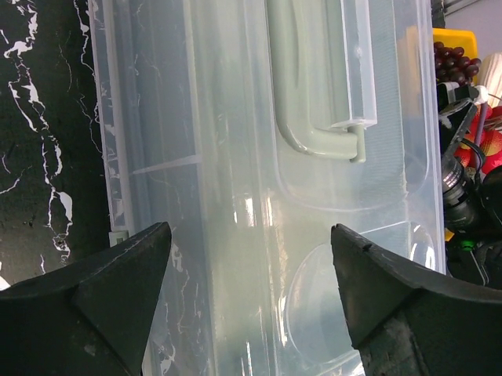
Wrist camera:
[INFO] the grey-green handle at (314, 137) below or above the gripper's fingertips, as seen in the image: above
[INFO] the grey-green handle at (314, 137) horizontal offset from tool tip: 3.3 cm right
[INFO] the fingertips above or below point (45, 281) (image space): above
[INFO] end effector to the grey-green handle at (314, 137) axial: 3.8 cm
